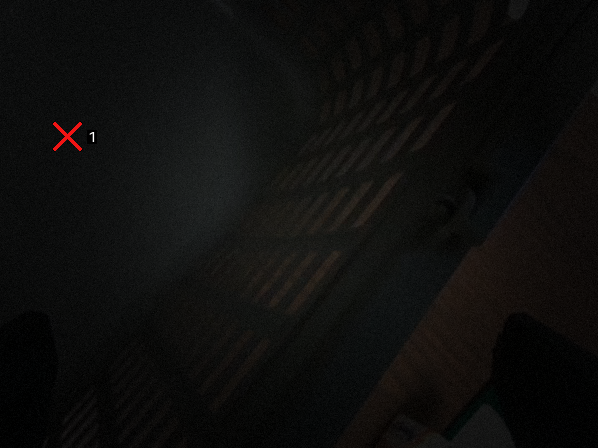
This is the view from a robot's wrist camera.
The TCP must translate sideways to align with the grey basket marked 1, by fourteen centimetres to the left.
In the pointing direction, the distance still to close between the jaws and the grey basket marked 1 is twenty-six centimetres.
